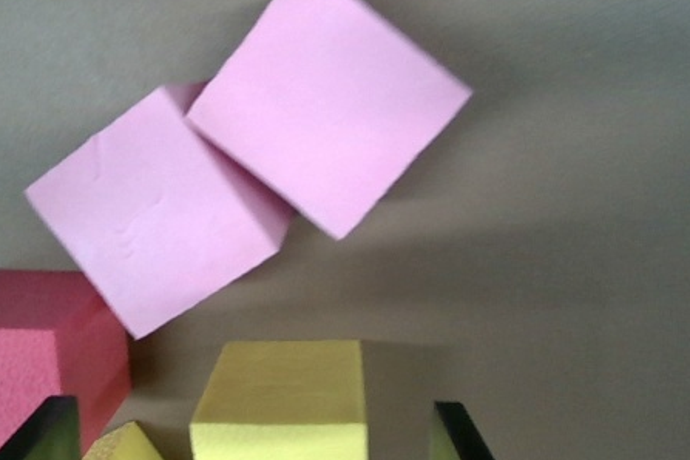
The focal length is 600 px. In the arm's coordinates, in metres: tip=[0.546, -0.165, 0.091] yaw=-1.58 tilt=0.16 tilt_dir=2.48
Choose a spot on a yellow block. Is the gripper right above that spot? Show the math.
Yellow block: pixel (281, 446)
Where the gripper would land: (292, 299)
Gap right in the picture ~ 0.002 m
Gap up in the picture ~ -0.029 m
Picture right, in the arm's axes = (cos(yaw), sin(yaw)) = (cos(-1.58), sin(-1.58)) = (-0.009, -1.000)
Picture up, in the arm's axes = (-sin(yaw), cos(yaw)) = (1.000, -0.009)
Move = gap right * picture right + gap up * picture up = 0.002 * (-0.009, -1.000) + (-0.029) * (1.000, -0.009) = (-0.029, -0.002) m
Goal = tip + move = (0.546, -0.165) + (-0.029, -0.002) = (0.517, -0.167) m
Distance to move = sqrt((-0.029)**2 + (-0.002)**2) = 0.029 m
Lined up (within 0.02 m)? 0.029 >= 0.02, so no
